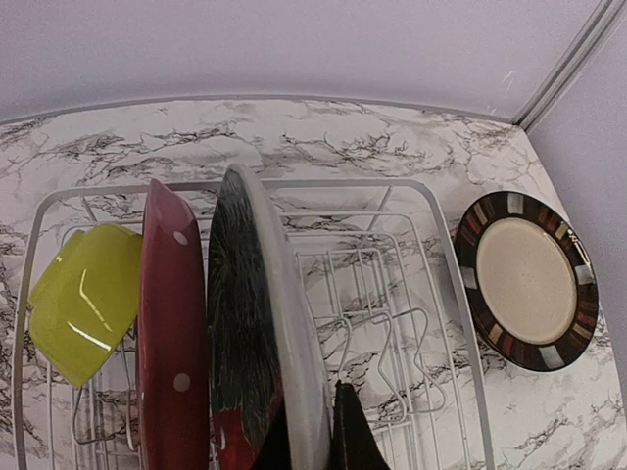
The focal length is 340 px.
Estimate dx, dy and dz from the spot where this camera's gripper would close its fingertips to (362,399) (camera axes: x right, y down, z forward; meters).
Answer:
(0.052, 0.101, 0.186)

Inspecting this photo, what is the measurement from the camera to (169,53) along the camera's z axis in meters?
0.373

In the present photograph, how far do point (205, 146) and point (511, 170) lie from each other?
46.0 centimetres

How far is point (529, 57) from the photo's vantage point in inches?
16.73

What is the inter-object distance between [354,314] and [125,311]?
22.1cm

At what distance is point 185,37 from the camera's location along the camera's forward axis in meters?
0.358

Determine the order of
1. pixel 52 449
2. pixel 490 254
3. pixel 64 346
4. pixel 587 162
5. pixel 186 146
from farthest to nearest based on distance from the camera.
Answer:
pixel 587 162 → pixel 186 146 → pixel 490 254 → pixel 52 449 → pixel 64 346

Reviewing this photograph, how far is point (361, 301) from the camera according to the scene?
0.326 meters

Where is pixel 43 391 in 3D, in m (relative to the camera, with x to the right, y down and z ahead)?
(-0.245, 0.149, 0.226)

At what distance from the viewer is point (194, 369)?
101 millimetres

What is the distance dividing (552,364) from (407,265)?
0.198 metres

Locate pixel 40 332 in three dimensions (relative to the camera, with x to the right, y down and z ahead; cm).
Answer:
(-15.0, 5.7, 14.5)

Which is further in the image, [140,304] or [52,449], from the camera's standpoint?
[52,449]

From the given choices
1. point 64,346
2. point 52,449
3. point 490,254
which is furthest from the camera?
point 490,254

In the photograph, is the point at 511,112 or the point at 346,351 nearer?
the point at 346,351

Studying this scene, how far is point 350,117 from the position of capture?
1.473 ft

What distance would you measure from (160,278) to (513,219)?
404 mm

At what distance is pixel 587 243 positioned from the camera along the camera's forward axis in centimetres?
44.7

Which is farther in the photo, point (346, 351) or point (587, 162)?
point (587, 162)

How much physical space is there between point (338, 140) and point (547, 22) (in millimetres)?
400

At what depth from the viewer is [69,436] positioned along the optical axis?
0.214 meters

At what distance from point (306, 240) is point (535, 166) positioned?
1.457ft

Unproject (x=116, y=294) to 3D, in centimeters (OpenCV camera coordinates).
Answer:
(-9.5, 3.1, 15.1)

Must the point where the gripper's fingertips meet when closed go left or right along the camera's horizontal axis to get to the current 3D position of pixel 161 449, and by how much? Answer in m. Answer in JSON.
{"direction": "left", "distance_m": 0.048}

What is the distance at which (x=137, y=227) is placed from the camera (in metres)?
0.321

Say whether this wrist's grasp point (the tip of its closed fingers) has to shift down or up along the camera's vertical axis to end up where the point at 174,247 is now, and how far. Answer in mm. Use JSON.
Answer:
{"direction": "up", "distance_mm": 46}

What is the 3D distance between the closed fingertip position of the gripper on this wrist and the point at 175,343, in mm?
46
